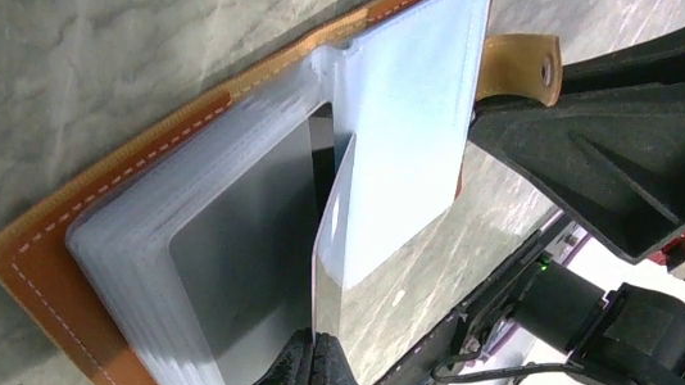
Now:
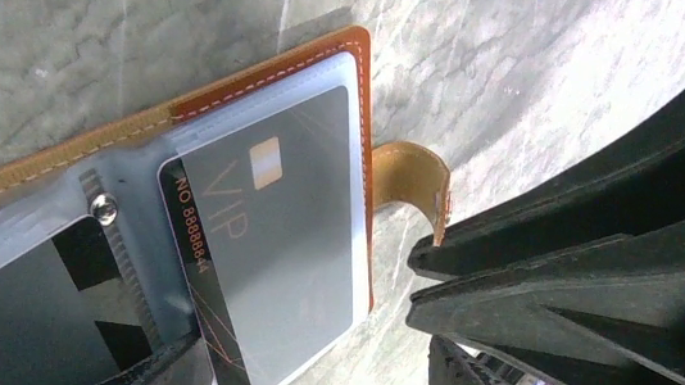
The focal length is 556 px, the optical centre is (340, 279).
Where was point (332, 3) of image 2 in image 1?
out of view
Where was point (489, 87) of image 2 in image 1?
hidden
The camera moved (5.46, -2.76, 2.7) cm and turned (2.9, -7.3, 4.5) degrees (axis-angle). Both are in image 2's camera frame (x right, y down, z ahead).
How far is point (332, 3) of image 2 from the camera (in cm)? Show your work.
Same point in image 1: out of view, so can't triangulate
Depth by eye ~ 13.6 cm
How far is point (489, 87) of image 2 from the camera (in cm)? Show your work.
Same point in image 1: hidden, so can't triangulate
Depth by eye ~ 21.0 cm
